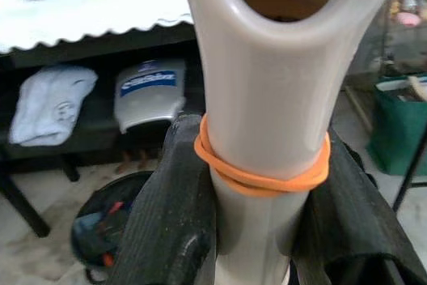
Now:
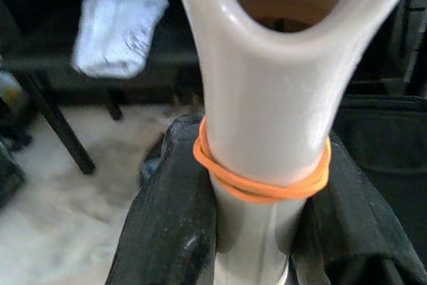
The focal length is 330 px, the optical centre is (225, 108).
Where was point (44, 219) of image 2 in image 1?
out of view
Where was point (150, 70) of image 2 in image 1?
[78, 136]
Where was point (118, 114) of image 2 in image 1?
[75, 175]
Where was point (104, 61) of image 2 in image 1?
[36, 133]
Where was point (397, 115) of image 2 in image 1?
hidden
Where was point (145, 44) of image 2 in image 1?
[73, 115]
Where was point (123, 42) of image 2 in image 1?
[53, 116]
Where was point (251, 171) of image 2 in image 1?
moved
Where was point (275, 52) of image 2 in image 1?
moved
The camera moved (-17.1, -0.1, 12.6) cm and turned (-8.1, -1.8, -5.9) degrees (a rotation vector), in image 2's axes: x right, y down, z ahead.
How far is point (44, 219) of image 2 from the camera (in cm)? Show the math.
In image 1: out of view, so can't triangulate
Depth by eye ≈ 88.5 cm
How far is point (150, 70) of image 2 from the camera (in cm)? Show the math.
In image 1: (78, 136)
Lens distortion: small
Without the rotation = (78, 136) rotated by (8.1, 1.8, 5.9) degrees = (90, 75)
Shift in x = 90 - 150 = -60 px
Pixels from centre = 90 - 225 = -135 px
Depth = (focal length * move right - pixels from centre * move ahead) / shift = (330 * (-17.1) - (-135) * 12.6) / (-60) = (-5643 - (-1701)) / (-60) = -3942 / (-60) = 65.7 cm
